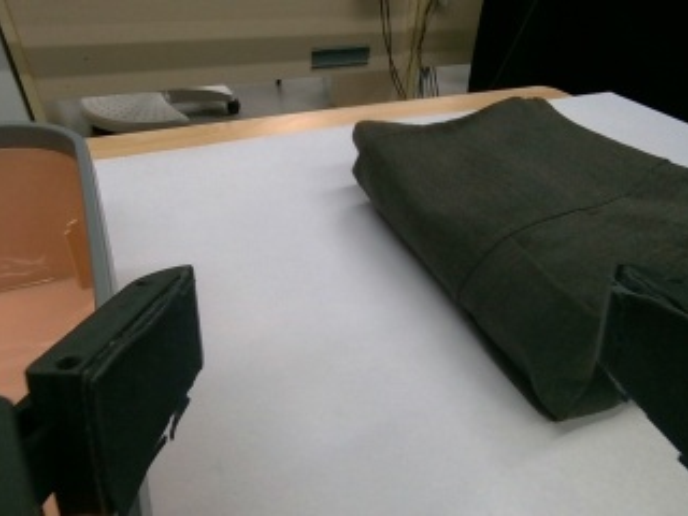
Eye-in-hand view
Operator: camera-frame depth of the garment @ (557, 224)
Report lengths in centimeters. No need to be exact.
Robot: 24
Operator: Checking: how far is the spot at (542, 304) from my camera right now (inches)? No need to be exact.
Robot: 8
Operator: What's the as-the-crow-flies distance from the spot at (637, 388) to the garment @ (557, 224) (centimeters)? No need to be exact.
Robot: 18
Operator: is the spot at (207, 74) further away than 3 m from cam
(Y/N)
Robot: N
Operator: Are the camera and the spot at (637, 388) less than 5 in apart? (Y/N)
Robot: Y
